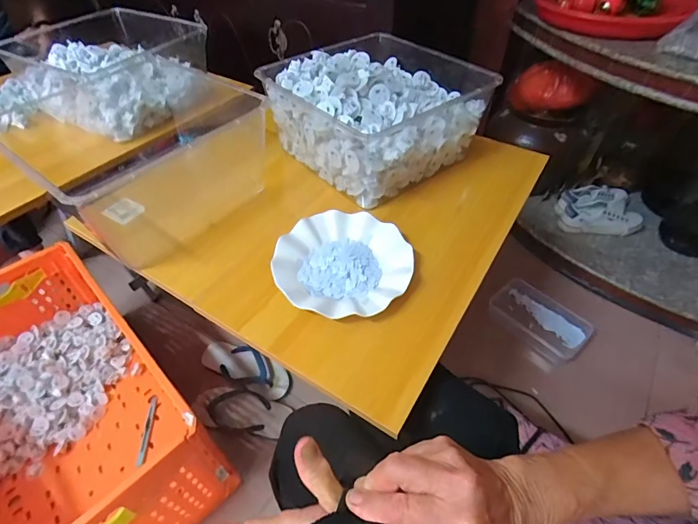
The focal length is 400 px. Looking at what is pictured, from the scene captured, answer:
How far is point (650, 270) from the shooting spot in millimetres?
1122

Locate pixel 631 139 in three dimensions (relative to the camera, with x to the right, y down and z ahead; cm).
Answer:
(85.7, -37.0, 121.9)

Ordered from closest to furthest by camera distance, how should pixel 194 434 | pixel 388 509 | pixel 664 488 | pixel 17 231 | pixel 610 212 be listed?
pixel 388 509
pixel 664 488
pixel 194 434
pixel 17 231
pixel 610 212

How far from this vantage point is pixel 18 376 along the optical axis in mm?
875

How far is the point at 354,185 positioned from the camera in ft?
2.02

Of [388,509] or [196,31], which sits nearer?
[388,509]

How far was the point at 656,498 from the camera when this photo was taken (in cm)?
30.5

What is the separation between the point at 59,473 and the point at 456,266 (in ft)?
3.02

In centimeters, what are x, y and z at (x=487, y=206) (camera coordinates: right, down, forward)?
(23.1, -9.2, 66.7)

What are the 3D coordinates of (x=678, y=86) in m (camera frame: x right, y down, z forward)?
(0.639, -0.342, 0.783)

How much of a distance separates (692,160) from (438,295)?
48.96 inches

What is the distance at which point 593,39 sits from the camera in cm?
88.5

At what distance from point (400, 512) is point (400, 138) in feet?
1.58

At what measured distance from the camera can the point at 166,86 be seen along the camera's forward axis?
85.0 centimetres

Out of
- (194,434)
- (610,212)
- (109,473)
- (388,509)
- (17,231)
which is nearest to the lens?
(388,509)

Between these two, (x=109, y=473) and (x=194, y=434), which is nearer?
(x=194, y=434)

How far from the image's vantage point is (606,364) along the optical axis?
3.232 feet

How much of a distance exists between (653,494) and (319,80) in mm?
635

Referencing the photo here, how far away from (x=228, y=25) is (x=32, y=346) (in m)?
0.98

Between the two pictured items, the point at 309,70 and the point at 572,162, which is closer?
the point at 309,70

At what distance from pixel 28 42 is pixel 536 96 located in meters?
1.44

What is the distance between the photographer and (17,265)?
2.789 feet

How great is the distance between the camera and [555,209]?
1301 mm
